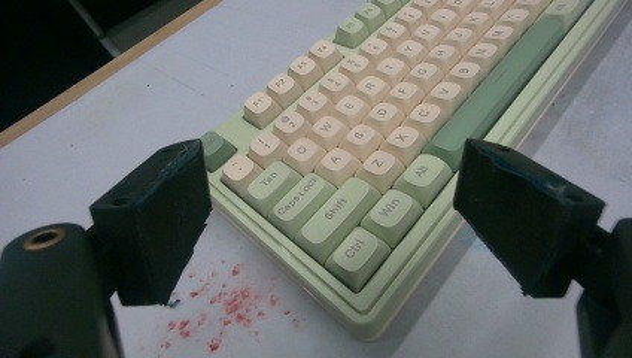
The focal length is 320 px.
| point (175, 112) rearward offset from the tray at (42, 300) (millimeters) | tray not visible |
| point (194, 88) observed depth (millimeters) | 297 |
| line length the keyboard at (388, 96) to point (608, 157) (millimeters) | 109 |
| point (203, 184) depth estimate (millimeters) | 99 |
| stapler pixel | not in this picture |
